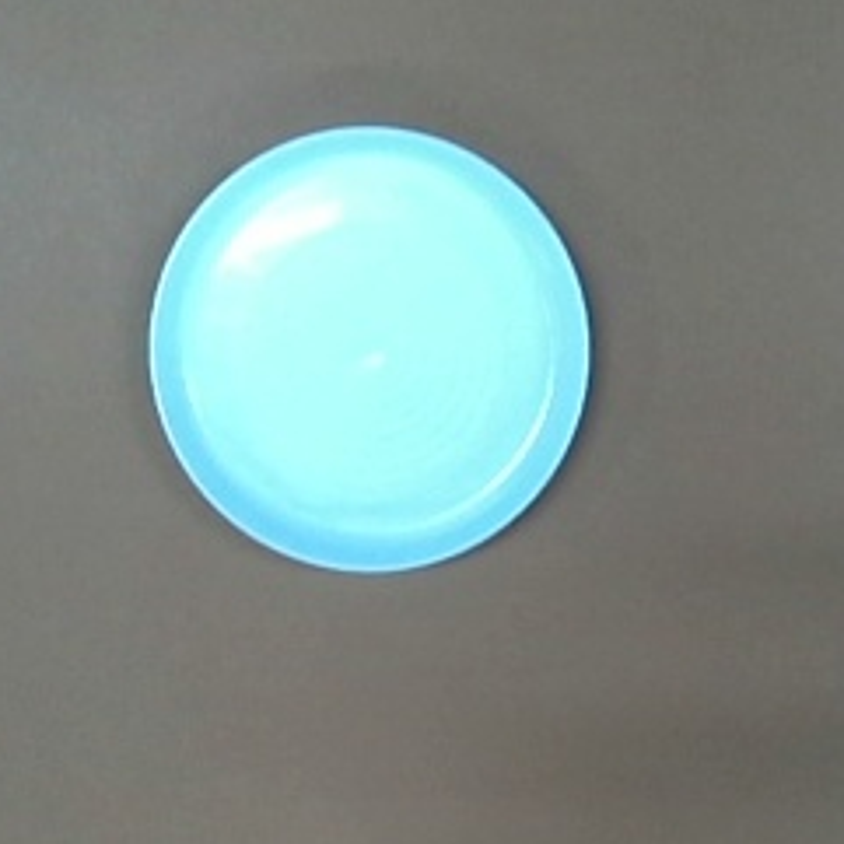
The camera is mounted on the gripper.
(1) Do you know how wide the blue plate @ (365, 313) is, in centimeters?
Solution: 18.4 centimeters, roughly.
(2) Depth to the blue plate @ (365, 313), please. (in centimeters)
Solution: Around 58.7 centimeters.
